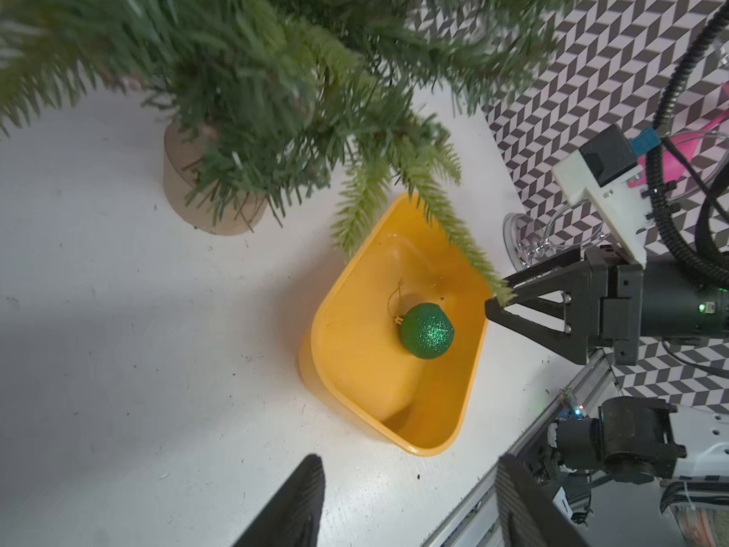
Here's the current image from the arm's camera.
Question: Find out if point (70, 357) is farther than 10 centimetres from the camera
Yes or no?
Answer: Yes.

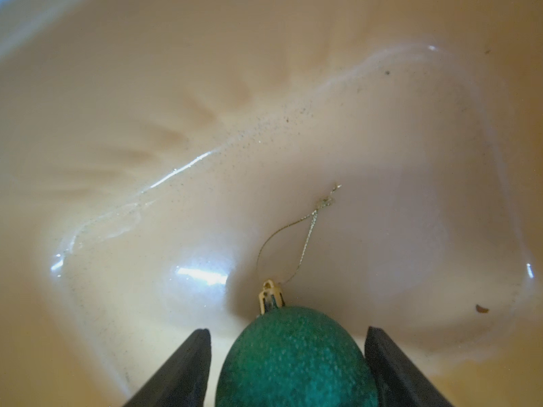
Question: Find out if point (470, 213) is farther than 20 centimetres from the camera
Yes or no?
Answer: No.

